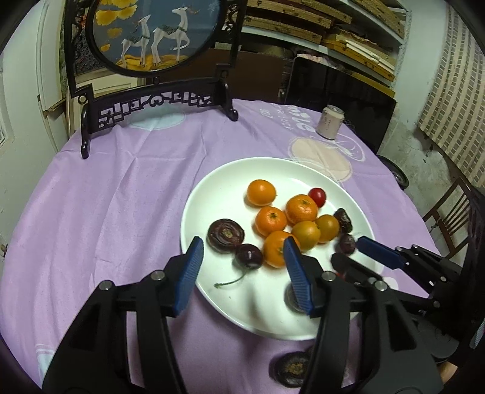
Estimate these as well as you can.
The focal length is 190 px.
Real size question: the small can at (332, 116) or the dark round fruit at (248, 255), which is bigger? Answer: small can
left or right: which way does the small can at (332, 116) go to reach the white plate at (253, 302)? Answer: left
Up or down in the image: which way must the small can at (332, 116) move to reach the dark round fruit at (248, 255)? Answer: down
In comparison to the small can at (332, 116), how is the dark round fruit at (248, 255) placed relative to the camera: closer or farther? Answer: closer
